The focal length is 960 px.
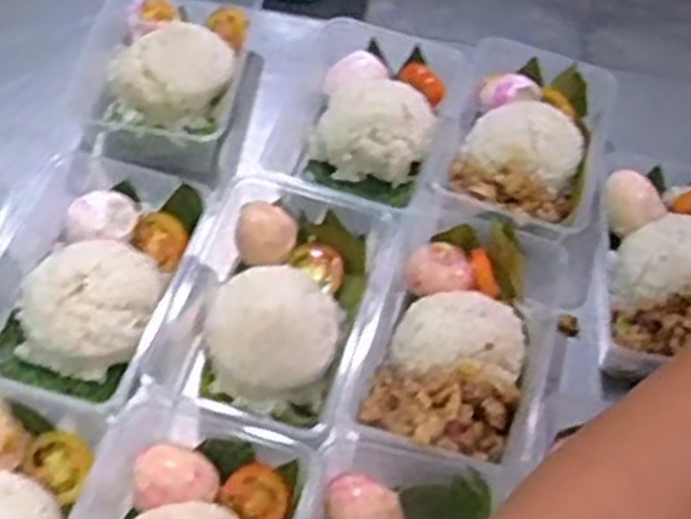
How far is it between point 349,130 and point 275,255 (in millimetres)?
120

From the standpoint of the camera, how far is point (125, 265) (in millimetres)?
618

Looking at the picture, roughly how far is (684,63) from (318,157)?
460mm

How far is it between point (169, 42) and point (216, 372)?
0.870ft

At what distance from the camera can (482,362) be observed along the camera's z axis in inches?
23.83

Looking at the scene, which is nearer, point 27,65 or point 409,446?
point 409,446

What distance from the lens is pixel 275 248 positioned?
2.147 ft

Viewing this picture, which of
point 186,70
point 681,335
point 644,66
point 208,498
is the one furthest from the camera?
point 644,66

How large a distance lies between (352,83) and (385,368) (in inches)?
9.26

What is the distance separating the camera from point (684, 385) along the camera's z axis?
1.341 ft

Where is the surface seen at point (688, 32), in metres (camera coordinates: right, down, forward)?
(0.370, -0.245, 0.995)

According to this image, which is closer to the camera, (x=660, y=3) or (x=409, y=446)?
(x=409, y=446)

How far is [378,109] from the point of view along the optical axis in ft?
2.335

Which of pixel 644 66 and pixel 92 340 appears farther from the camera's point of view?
pixel 644 66

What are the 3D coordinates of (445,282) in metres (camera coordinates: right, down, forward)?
(0.069, 0.015, 0.655)

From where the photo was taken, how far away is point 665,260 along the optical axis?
66.0 cm

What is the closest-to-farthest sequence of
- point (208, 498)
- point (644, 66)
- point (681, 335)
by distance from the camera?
point (208, 498), point (681, 335), point (644, 66)

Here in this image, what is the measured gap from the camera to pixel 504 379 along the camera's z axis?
1.990 ft

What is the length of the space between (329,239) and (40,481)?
0.782ft

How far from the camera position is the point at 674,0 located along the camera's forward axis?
1.013m

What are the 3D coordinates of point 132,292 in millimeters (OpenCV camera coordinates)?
(-132, 20, 615)

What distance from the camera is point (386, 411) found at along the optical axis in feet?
1.965

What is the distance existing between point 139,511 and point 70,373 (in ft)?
0.342
